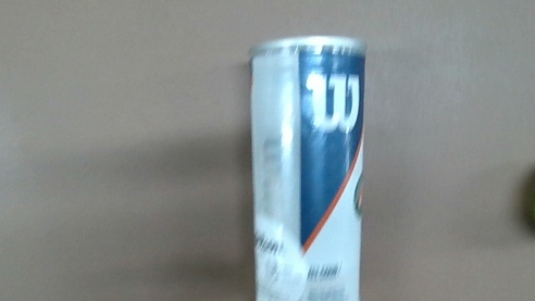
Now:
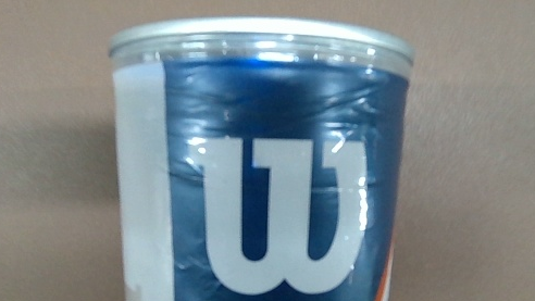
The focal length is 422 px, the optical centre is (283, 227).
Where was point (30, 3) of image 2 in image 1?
[165, 17]
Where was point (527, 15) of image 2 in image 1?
out of view
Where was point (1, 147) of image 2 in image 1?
[154, 89]
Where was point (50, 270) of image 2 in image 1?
[181, 149]
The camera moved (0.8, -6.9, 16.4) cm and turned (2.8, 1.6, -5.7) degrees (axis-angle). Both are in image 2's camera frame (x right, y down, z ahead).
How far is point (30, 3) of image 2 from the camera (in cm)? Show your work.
In image 1: (165, 17)
Lens distortion: small
With the camera's turn undone = (165, 17) rotated by (-2.8, -1.6, 5.7) degrees = (175, 30)
Shift in x = 175 - 30 = 145 px
Pixels from centre = 175 - 283 = -108 px
Depth = (focal length * move right - pixels from centre * move ahead) / shift = (422 * 0.8 - (-108) * 16.4) / 145 = (337.6 - (-1771.2)) / 145 = 2108.8 / 145 = 14.5 cm
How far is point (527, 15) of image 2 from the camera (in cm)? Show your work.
In image 1: out of view, so can't triangulate
Depth by eye: about 13.8 cm
